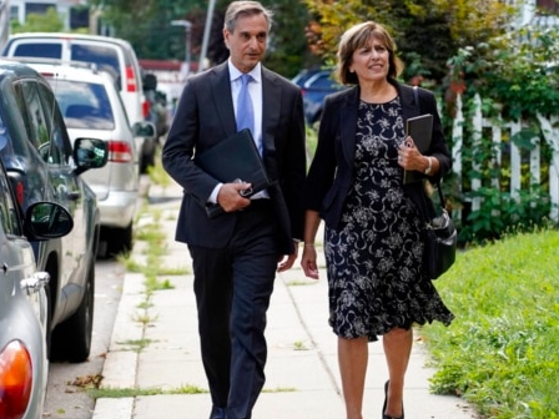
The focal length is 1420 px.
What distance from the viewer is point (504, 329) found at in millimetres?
7872

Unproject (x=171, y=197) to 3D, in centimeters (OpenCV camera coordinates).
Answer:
(-152, -17, 2012)

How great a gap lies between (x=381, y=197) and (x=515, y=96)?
6.62 m

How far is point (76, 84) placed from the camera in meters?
13.5

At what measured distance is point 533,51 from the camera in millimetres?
13031

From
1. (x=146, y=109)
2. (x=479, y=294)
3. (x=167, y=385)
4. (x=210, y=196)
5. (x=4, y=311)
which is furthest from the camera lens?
(x=146, y=109)

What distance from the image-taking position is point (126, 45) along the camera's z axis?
20637mm

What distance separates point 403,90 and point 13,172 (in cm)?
193

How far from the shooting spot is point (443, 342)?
26.7ft

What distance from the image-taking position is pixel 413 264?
6.22 m

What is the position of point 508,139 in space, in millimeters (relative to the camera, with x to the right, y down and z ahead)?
(2064, -635, 12815)

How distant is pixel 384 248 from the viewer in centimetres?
614

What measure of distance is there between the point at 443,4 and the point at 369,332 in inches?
288

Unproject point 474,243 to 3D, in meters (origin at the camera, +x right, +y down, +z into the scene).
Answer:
(1.72, 0.30, 12.53)

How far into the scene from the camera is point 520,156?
12807mm

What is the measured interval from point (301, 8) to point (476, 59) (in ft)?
72.1

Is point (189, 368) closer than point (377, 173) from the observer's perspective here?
No

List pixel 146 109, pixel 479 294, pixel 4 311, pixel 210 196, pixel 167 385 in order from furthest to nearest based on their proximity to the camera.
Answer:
pixel 146 109 → pixel 479 294 → pixel 167 385 → pixel 210 196 → pixel 4 311

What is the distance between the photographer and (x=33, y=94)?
25.8 ft

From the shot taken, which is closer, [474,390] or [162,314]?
[474,390]

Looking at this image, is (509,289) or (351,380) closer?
(351,380)

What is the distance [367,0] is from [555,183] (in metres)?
2.46

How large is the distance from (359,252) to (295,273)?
6.27 meters
